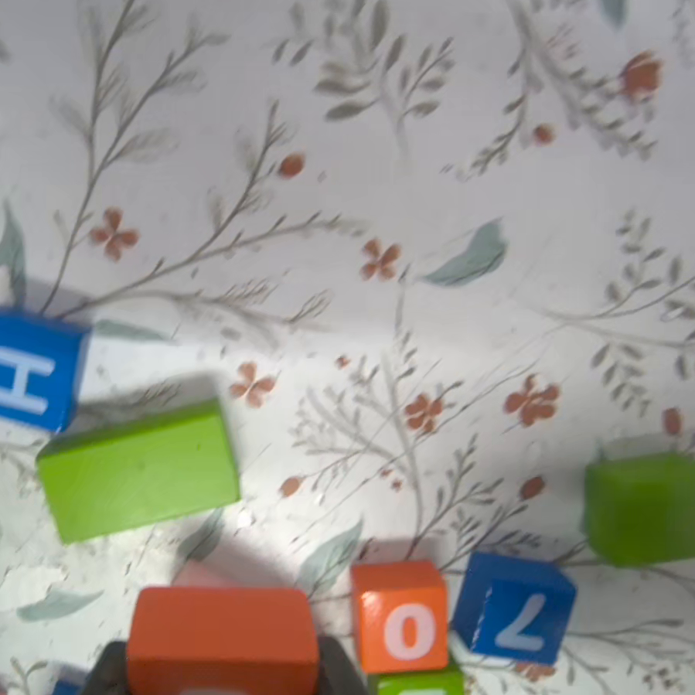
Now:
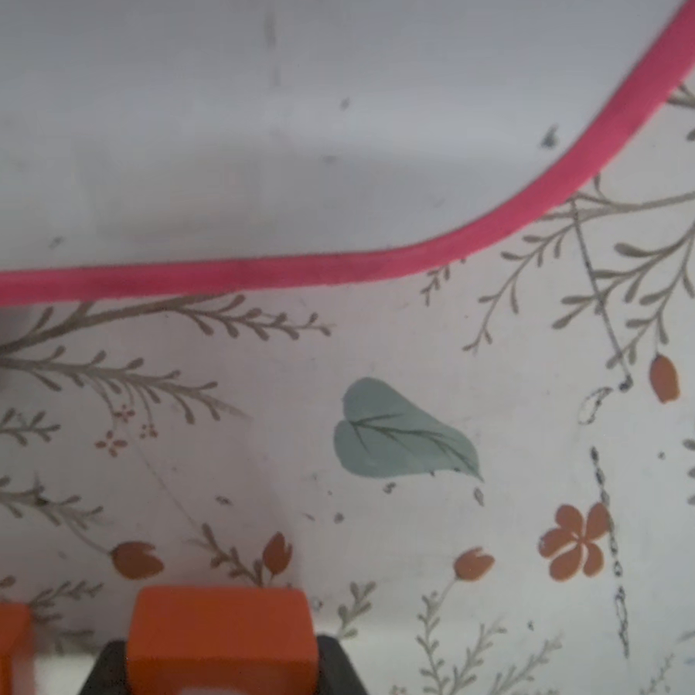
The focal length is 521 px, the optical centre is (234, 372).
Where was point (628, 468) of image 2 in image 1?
out of view
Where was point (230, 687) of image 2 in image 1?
moved
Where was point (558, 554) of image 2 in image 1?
out of view
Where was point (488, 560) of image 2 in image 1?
out of view
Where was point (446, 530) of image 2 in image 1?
out of view
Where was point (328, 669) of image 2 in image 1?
on the gripper
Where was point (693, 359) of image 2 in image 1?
out of view
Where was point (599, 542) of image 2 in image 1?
out of view
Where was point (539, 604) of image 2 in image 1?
out of view
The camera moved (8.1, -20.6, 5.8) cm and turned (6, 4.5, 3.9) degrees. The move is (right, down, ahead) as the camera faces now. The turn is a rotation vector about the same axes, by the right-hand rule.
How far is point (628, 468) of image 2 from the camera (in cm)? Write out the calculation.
In image 1: out of view, so can't triangulate
Depth by eye ≈ 11.1 cm
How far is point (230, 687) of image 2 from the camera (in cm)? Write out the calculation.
In image 1: it moved, so can't triangulate
Depth by eye ≈ 8.3 cm
